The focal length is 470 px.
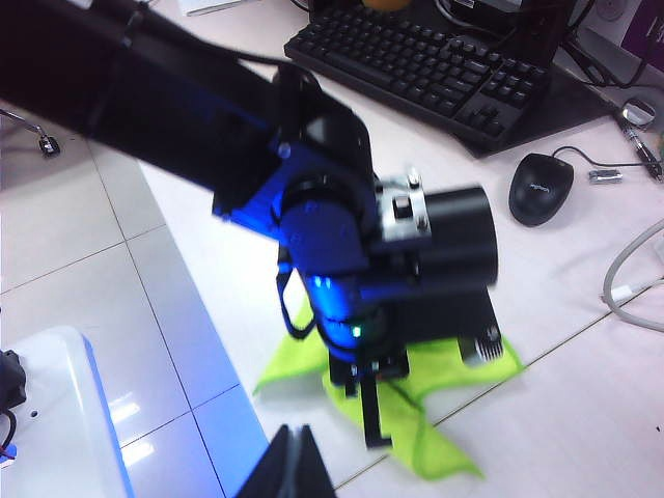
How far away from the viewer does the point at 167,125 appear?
17.5 cm

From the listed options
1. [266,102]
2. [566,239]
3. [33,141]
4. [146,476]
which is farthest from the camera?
[33,141]

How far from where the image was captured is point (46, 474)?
37.3cm

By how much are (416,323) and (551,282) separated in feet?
0.800

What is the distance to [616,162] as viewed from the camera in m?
0.586

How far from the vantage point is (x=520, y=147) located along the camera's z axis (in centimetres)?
60.7

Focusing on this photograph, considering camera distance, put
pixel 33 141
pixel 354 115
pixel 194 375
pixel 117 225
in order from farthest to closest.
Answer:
pixel 33 141, pixel 117 225, pixel 194 375, pixel 354 115

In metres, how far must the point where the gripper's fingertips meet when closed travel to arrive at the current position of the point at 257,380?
0.356

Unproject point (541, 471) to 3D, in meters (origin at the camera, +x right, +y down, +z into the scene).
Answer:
(0.165, 0.182, 0.385)

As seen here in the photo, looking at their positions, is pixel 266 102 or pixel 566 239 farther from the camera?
pixel 566 239

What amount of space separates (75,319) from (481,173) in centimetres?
135.3

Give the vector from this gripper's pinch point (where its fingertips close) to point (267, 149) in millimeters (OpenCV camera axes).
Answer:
(-19, -76, 91)

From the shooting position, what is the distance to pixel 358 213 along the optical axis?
21.0cm

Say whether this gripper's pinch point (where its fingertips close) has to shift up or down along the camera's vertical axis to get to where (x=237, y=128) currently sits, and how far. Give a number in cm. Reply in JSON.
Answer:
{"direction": "up", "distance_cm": 8.3}

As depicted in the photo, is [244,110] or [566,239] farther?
[566,239]

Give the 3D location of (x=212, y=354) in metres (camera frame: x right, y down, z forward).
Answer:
(-0.364, 0.309, 1.368)

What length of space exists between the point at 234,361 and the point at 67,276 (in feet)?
4.448

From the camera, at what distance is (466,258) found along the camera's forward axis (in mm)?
242

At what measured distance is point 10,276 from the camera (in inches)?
61.51

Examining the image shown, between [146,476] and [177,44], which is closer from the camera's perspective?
[177,44]

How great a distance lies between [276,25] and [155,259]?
1.016 m

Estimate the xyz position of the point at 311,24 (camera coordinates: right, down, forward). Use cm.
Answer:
(-4.0, -34.0, 72.3)

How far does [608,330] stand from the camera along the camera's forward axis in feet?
1.495

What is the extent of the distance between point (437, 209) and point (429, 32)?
20.39 inches

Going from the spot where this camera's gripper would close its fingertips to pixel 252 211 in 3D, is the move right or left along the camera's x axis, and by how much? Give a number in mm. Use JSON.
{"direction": "left", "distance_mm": 28}

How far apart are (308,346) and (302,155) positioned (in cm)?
29.0

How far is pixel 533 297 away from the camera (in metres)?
0.479
